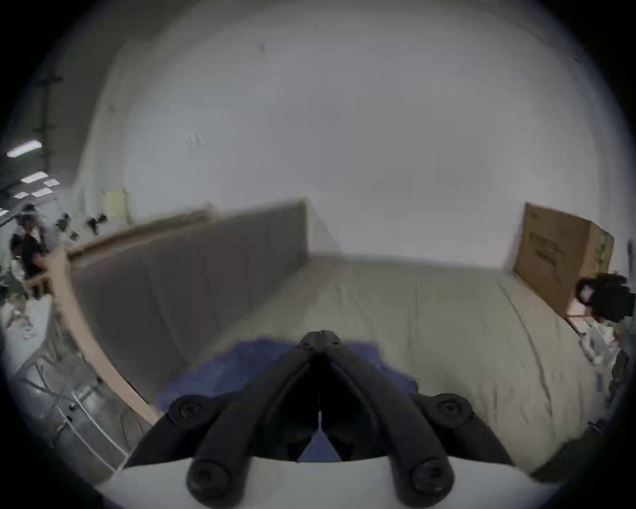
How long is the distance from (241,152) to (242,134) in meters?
0.144

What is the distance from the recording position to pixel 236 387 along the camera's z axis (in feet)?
1.093

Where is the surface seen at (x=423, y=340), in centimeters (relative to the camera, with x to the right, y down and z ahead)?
(30.9, 25.2, 46.3)

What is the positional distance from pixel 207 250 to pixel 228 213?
104.4 cm

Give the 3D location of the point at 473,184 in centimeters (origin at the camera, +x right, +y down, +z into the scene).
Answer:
(92.6, -42.4, 82.4)

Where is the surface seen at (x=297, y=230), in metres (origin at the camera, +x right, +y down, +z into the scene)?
(-0.112, -0.133, 1.012)

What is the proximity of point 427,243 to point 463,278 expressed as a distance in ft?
1.005

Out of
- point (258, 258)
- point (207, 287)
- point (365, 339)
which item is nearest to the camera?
point (207, 287)

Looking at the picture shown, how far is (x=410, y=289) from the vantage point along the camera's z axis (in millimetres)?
758

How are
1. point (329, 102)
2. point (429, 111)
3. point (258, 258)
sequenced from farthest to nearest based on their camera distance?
point (329, 102) > point (429, 111) > point (258, 258)

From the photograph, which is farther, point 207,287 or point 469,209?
point 469,209

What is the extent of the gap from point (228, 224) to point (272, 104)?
1071 millimetres

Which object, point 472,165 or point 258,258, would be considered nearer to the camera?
point 258,258

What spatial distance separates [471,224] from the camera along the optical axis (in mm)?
899

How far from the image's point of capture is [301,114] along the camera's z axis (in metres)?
0.986

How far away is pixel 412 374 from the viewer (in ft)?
1.176

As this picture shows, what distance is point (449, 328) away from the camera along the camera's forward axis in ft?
1.618

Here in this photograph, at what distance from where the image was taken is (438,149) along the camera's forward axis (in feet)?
2.737

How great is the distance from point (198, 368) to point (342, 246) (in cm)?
100.8

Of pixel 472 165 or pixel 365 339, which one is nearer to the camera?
pixel 365 339

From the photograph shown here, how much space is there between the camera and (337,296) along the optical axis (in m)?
0.738

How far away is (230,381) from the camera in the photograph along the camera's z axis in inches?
13.48

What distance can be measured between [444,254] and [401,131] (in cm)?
78.7
